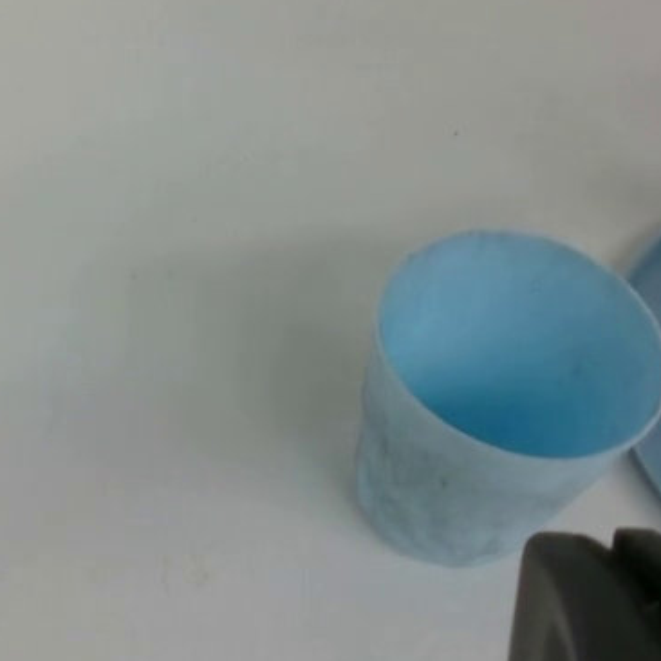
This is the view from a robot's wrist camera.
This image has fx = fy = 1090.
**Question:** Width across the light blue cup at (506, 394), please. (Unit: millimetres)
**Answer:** 77 millimetres

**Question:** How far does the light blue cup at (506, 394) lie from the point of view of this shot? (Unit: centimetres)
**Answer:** 35.6 centimetres

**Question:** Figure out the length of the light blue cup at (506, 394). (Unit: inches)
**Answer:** 4.3 inches

